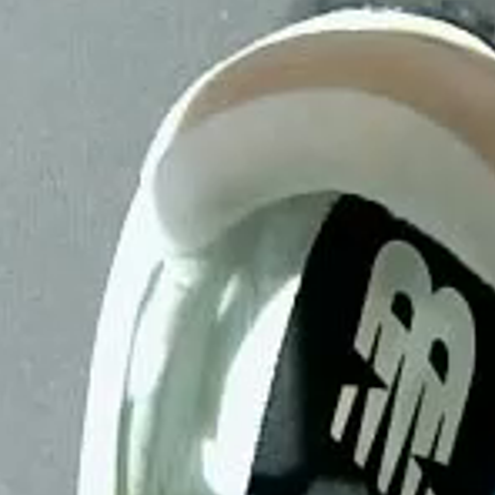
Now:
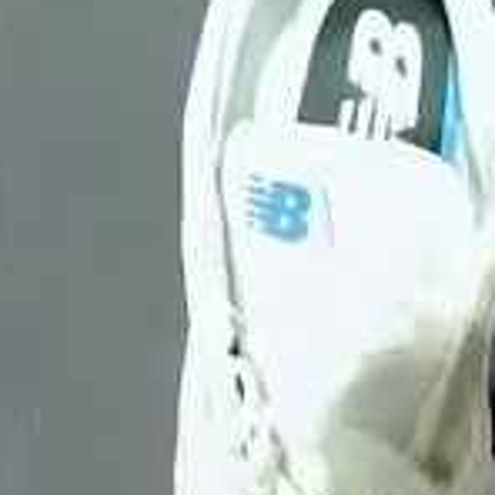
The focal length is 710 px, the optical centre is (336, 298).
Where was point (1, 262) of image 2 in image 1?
out of view
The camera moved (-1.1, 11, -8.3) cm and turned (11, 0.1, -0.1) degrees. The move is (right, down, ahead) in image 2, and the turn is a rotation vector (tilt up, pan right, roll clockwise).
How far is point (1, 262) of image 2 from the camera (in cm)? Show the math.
Same point in image 1: out of view, so can't triangulate
Depth ≈ 27.6 cm
